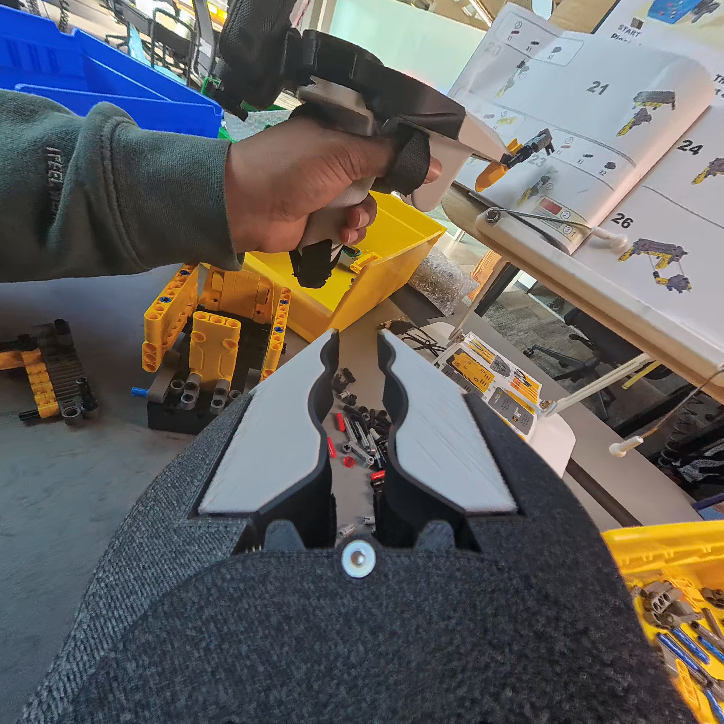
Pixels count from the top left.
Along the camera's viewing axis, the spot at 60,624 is one hundred twenty-two millimetres out.
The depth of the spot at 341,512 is one hundred ninety-eight millimetres.
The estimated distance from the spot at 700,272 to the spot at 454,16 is five thousand three hundred forty millimetres.
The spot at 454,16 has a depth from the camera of three thousand six hundred one millimetres.
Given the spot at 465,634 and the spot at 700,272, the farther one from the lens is the spot at 700,272.
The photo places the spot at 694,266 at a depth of two hundred eleven millimetres.
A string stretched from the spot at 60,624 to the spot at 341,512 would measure one hundred thirty-two millimetres.
